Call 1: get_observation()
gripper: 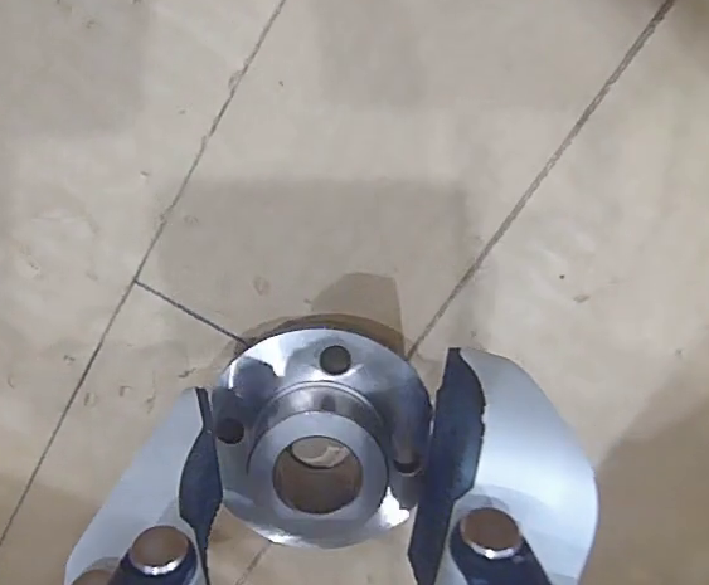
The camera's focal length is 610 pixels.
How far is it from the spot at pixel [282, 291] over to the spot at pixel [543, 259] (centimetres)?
5.8
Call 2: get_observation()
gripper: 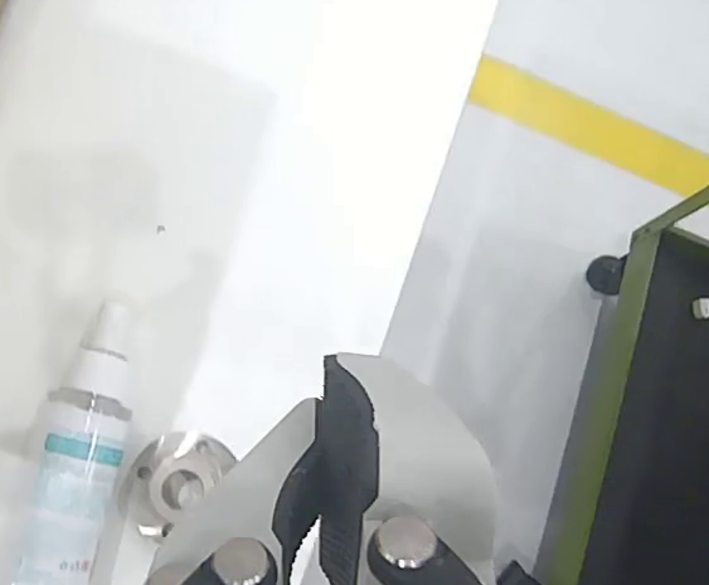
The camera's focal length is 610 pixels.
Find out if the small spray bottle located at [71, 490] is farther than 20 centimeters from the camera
yes
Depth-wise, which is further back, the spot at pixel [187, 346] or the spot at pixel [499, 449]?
spot at pixel [499, 449]
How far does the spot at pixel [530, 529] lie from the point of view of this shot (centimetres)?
95.1
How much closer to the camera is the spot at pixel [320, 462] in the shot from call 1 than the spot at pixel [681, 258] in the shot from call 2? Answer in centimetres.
85.8
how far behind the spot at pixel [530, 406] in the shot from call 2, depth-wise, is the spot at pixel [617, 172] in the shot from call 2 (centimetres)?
16.6
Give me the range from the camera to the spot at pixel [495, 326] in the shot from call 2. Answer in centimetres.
104.6
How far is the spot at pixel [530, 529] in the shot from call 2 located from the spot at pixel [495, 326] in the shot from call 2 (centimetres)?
34.5
